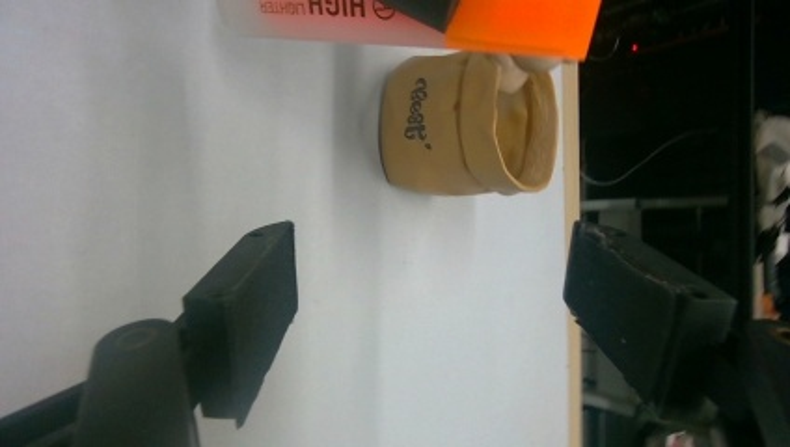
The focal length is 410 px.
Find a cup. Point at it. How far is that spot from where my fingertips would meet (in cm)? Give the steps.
Where the fingertips would meet: at (426, 246), depth ≈ 11.2 cm
Cup: at (470, 127), depth ≈ 18.5 cm
Ahead = object depth − fingertip depth = 18.5 − 11.2 = 7.3 cm
Right of the fingertips ≈ 2.6 cm
Down from the fingertips ≈ -5.0 cm
Distance = √(ahead² + right² + down²) = √(7.3² + 2.6² + (-5.0)²) = 9.2 cm
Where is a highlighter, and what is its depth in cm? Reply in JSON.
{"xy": [420, 19], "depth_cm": 11.0}
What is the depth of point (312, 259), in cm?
19.9
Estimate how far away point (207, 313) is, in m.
0.06
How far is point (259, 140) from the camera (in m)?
0.18
